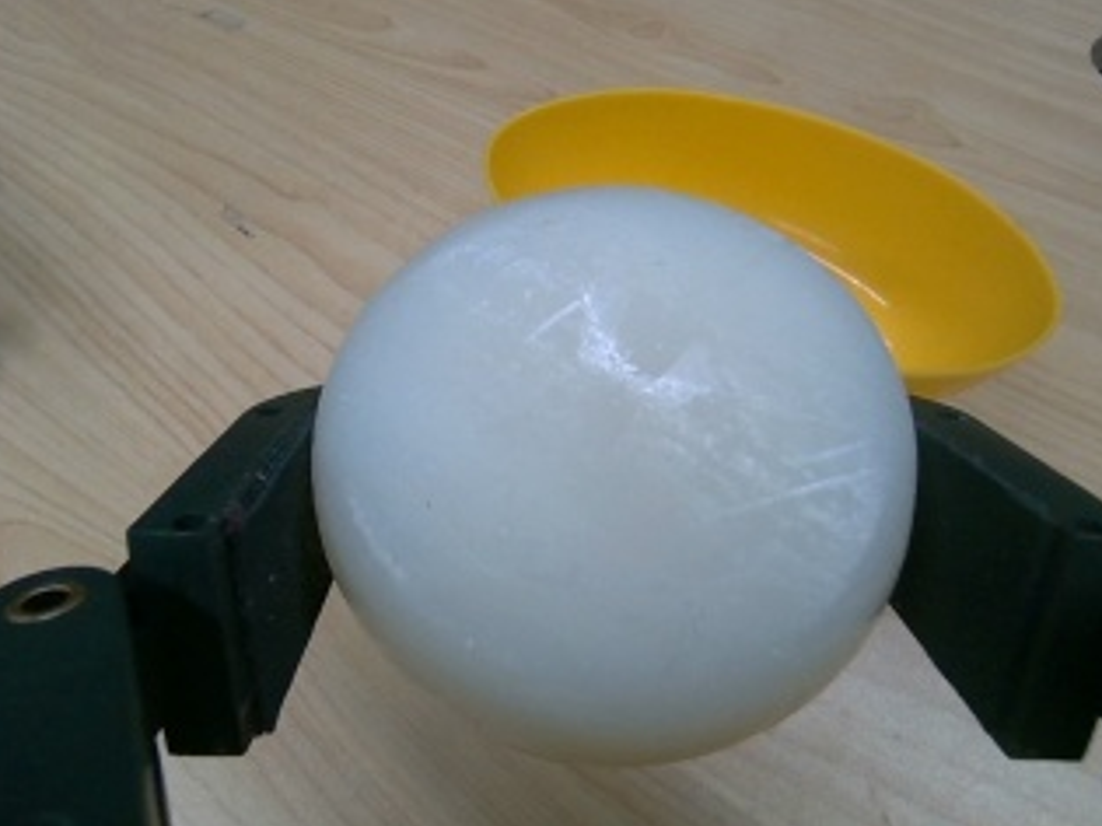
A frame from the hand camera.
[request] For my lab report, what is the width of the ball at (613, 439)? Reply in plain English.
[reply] A gripper closing on the ball at (613, 439) needs an opening of about 2.4 inches.
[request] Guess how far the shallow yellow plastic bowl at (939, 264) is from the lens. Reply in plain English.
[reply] The distance from the camera to the shallow yellow plastic bowl at (939, 264) is 6.9 inches.
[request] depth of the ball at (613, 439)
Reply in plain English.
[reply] The distance from the camera to the ball at (613, 439) is 2.8 inches.
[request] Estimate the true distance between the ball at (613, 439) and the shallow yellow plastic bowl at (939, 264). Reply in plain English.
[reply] As the crow flies, the ball at (613, 439) to the shallow yellow plastic bowl at (939, 264) is 5.5 inches.
